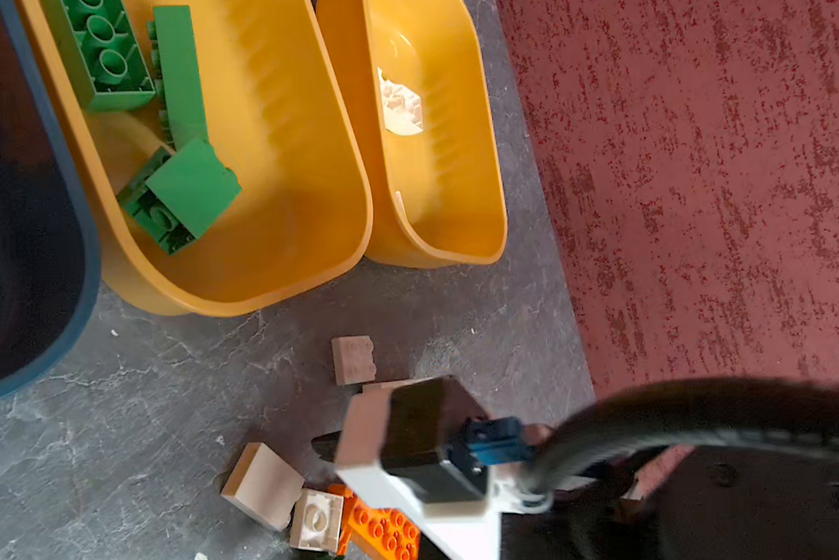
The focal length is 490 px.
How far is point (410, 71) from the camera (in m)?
0.47
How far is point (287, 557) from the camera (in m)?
0.30
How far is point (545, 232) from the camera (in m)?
0.66
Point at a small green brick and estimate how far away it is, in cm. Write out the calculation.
Pixel: (184, 187)
Edge pixels: (145, 229), (216, 155)
Size in pixels = sqrt((216 - 145)^2 + (229 - 155)^2) = 103 px
True size: about 4.8 cm
Distance from the camera = focal length * true size / size in pixels = 490 * 4.8 / 103 = 22.8 cm
